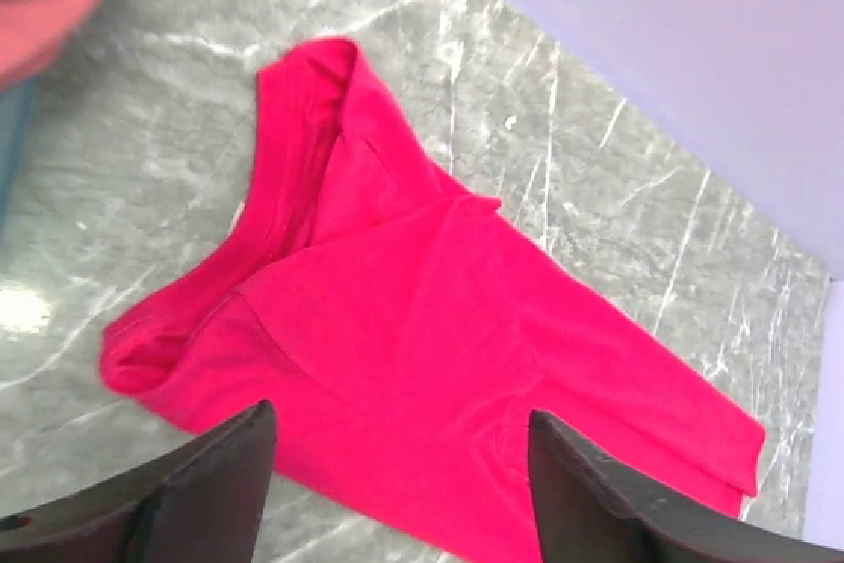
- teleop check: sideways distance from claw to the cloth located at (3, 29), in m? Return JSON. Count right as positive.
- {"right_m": -0.130}
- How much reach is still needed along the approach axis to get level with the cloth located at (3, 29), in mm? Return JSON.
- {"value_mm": 116}
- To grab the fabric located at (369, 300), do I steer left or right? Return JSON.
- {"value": "left"}
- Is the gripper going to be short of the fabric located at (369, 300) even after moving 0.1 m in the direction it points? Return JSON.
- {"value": true}
